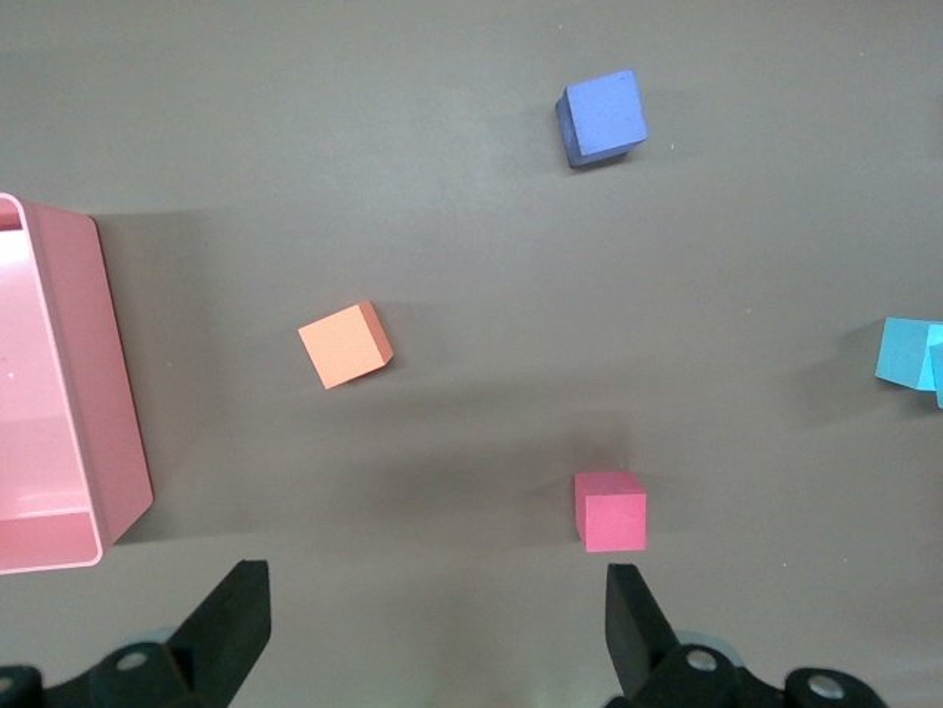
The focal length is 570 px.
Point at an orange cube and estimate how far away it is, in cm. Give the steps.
Pixel: (348, 345)
Edges: (334, 315), (360, 374)
Span in pixels = sqrt((360 - 334)^2 + (374 - 315)^2) = 64 px
Physical span ≈ 5.7 cm
Distance = focal length * physical span / span in pixels = 570 * 5.7 / 64 = 50.8 cm
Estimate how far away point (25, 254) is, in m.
0.550
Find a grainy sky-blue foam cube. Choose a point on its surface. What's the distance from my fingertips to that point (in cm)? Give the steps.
Where the fingertips would meet: pixel (440, 576), depth ≈ 16.4 cm
Grainy sky-blue foam cube: pixel (600, 117), depth ≈ 47.9 cm
Ahead = object depth - fingertip depth = 47.9 - 16.4 = 31.5 cm
Right of the fingertips ≈ 11.5 cm
Down from the fingertips ≈ -26.7 cm
Total distance = sqrt(ahead^2 + right^2 + down^2) = sqrt(31.5^2 + 11.5^2 + (-26.7)^2) = 42.9 cm
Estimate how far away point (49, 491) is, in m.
0.593
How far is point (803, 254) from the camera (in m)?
0.561
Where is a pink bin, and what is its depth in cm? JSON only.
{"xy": [61, 505], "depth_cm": 59.6}
